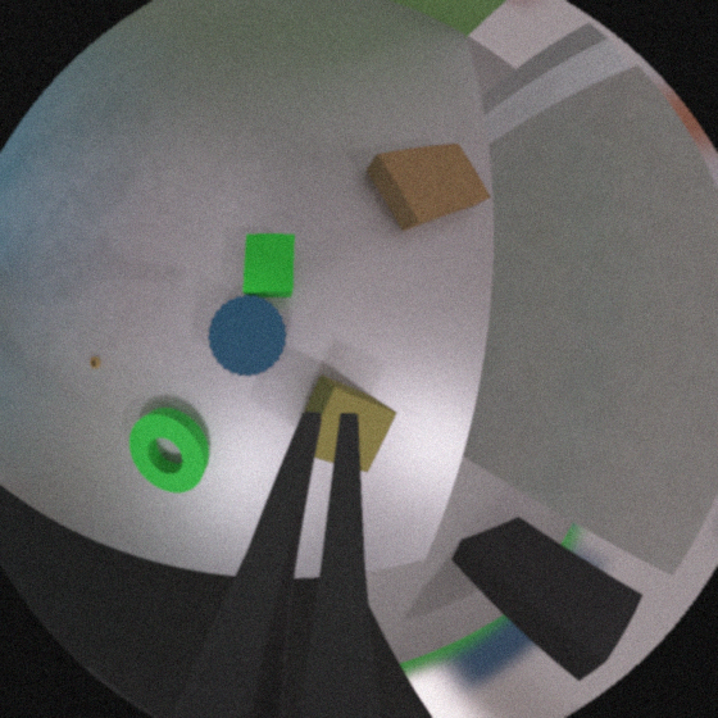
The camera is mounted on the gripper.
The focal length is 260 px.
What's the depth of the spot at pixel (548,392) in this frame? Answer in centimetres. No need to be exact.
47
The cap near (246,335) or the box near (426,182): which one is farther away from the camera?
box
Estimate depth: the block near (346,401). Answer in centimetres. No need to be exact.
16
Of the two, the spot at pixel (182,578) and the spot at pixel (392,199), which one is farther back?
spot at pixel (182,578)
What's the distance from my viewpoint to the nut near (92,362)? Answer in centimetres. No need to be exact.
13
